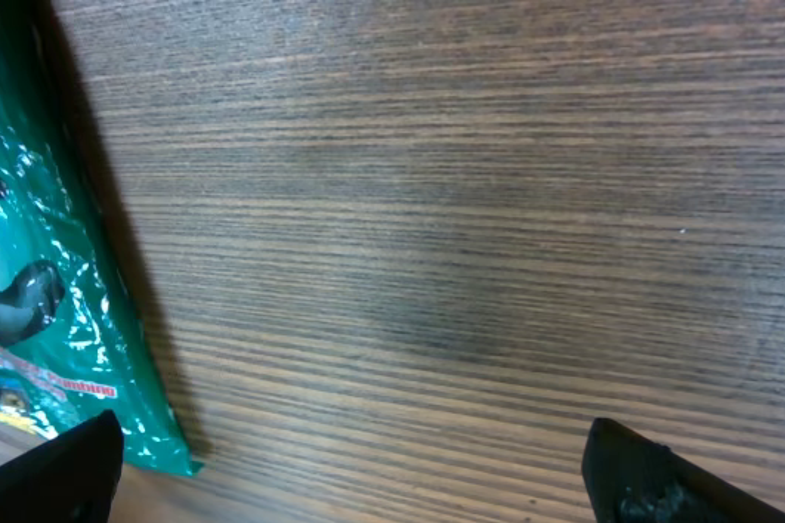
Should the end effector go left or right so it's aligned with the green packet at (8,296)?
left
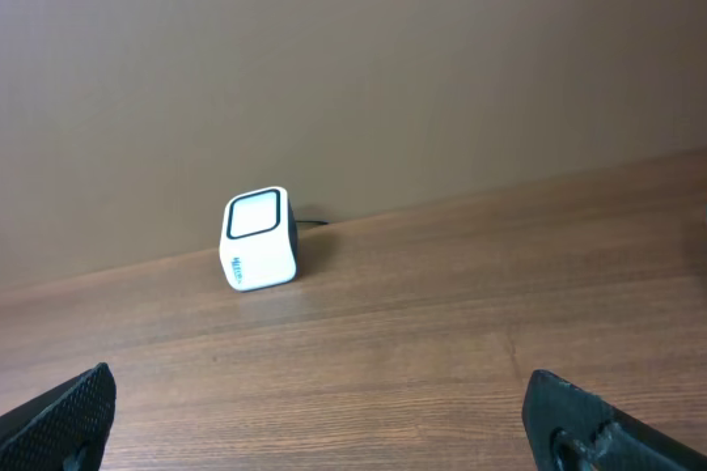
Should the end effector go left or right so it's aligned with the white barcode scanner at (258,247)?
left
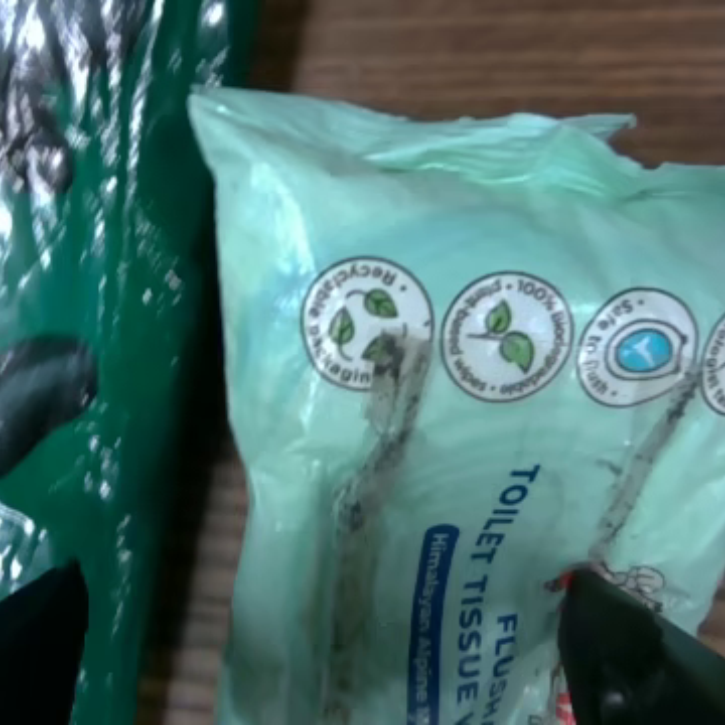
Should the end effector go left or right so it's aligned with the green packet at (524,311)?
right
